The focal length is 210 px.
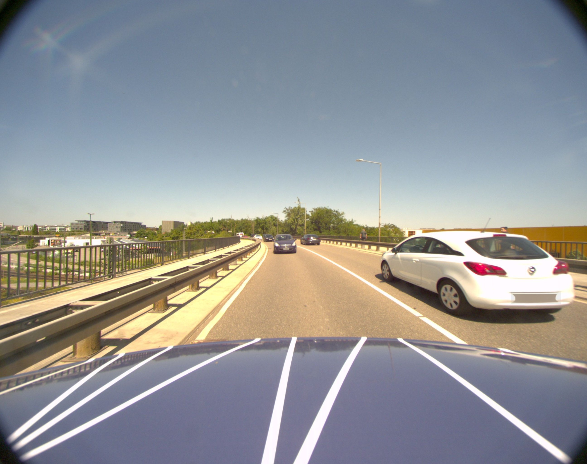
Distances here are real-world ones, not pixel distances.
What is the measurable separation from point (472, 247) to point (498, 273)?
0.61 metres

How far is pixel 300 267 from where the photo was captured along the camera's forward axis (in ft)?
32.2

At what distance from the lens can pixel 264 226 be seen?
74.1 meters

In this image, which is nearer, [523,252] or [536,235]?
[523,252]

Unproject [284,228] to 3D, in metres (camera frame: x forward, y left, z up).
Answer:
(67.95, 3.50, 1.85)

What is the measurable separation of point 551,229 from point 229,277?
114187 millimetres

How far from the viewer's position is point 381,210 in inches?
819

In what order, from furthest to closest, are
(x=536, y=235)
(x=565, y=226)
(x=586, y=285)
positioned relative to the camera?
(x=536, y=235) → (x=565, y=226) → (x=586, y=285)

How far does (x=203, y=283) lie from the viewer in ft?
15.8

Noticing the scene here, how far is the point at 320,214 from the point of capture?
162 feet

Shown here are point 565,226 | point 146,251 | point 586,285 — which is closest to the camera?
point 586,285

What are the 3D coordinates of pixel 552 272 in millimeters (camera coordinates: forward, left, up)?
(2860, -3574, -532)

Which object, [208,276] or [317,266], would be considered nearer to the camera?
[208,276]

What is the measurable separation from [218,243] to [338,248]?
11.3 meters

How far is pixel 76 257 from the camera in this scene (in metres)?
4.86

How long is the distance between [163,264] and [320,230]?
44.9m

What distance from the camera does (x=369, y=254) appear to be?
1452 cm

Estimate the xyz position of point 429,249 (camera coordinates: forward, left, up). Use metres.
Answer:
(4.37, -2.87, -0.32)

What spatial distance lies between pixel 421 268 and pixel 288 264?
706 cm

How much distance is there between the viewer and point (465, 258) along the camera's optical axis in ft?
11.5

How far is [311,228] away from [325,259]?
1708 inches

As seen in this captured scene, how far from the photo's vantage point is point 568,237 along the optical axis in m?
68.3

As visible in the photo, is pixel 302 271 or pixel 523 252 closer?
pixel 523 252
